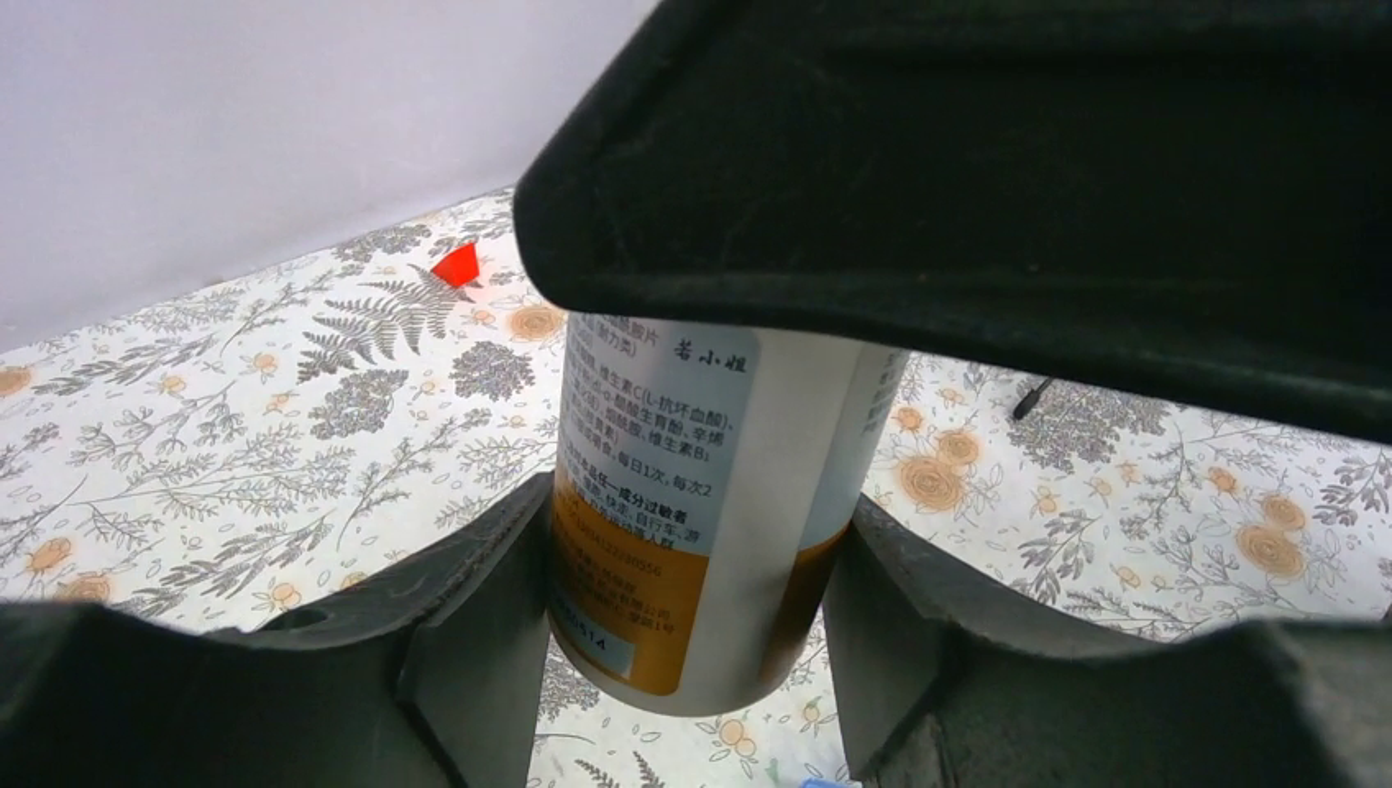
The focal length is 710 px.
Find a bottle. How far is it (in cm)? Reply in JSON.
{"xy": [723, 417], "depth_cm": 9.2}
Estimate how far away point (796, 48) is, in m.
0.05
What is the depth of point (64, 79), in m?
0.44
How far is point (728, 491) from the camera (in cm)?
9.7
